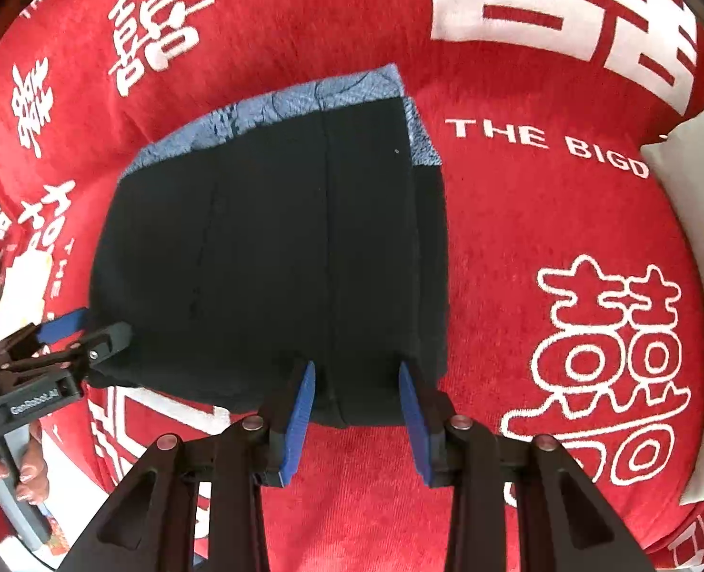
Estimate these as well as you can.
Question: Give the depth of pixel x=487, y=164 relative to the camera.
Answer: 19.8 cm

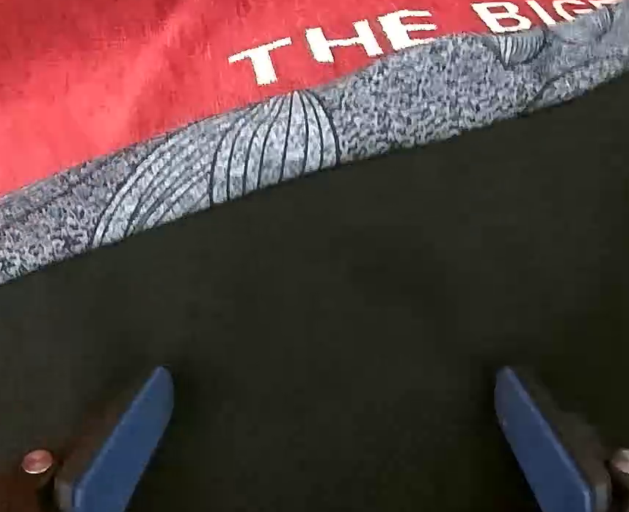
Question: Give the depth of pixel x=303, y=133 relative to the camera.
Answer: 12.7 cm

